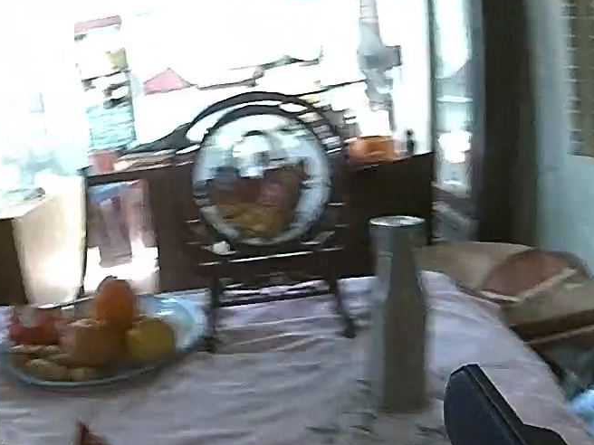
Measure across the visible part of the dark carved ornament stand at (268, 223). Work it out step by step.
Actual size ≈ 30.6 cm
Edge pixels: (257, 91), (275, 300)
Apparent size = √((275 − 257)² + (300 − 91)²) = 210 px
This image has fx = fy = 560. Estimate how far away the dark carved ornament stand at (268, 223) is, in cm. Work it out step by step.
Distance from the camera = focal length × actual size / apparent size = 560 × 30.6 / 210 = 81.6 cm
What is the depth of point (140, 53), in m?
5.051
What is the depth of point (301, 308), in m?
0.879
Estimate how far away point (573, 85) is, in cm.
130.8
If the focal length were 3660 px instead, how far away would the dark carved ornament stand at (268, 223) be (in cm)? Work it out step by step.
Distance from the camera = focal length × actual size / apparent size = 3660 × 30.6 / 210 = 533.3 cm
